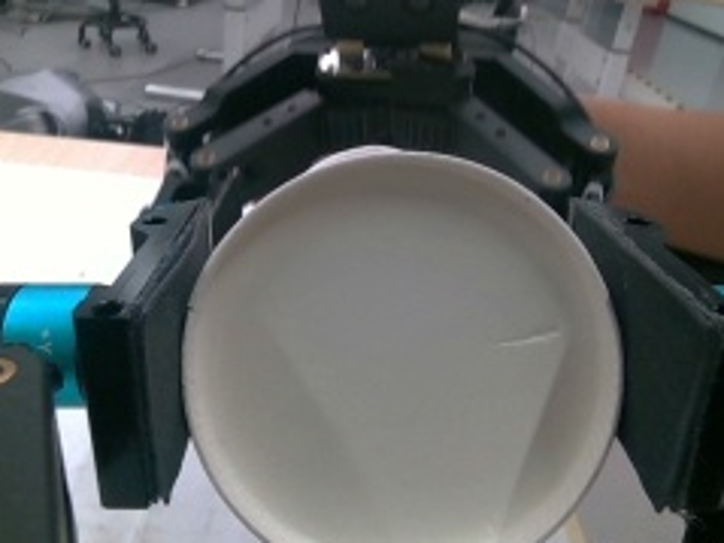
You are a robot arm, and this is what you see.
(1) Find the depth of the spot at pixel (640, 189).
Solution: Somewhere near 34.4 cm.
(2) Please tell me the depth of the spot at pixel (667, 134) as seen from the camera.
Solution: 33.9 cm from the camera.
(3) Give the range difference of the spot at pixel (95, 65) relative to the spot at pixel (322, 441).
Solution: Depth difference is 284.9 cm.
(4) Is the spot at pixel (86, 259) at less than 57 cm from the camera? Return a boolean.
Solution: True
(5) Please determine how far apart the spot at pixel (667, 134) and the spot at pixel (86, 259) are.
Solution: approx 33.8 cm
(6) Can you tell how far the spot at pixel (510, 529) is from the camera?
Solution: I'd estimate 8.9 cm.
